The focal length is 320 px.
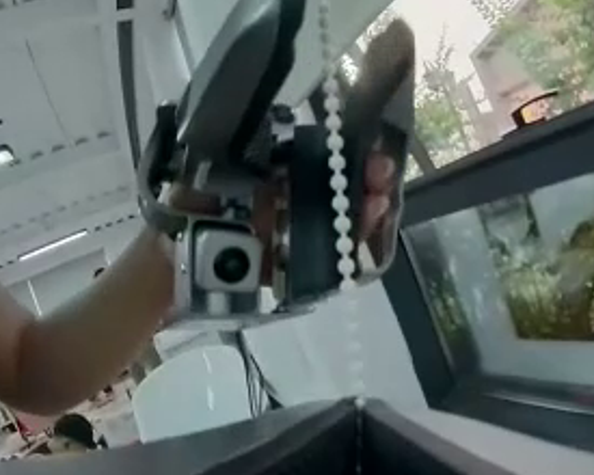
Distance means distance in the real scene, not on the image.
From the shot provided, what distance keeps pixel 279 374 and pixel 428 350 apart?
0.796 meters

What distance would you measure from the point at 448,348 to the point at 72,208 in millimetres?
5326

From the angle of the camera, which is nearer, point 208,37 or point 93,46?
point 208,37

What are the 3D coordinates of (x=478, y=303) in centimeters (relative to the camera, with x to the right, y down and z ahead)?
(56.2, 21.1, 90.4)

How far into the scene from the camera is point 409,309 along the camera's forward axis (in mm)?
847

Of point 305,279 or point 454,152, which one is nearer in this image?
point 305,279

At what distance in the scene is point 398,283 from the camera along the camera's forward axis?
0.844 m

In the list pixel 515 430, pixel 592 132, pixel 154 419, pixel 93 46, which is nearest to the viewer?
pixel 592 132

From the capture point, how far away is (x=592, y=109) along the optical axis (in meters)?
0.310

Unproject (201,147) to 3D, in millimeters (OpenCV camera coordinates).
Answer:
(-46, -42, 155)

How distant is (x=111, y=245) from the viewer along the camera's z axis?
521.0 centimetres

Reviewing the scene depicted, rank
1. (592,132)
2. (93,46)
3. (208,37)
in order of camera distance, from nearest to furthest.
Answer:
(592,132) → (208,37) → (93,46)

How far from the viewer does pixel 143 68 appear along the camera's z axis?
218.5cm

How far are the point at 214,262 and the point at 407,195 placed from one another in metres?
0.618

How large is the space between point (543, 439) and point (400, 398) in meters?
0.385

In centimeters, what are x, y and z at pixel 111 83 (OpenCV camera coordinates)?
(-145.1, -115.4, 228.8)

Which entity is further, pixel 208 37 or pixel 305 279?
pixel 208 37

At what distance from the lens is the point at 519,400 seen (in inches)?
26.38

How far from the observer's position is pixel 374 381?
2.603 ft

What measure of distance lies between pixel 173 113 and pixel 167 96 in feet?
5.665

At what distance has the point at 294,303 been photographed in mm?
164

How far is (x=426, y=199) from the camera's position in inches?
25.58

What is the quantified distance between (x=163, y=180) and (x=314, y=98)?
0.748 meters
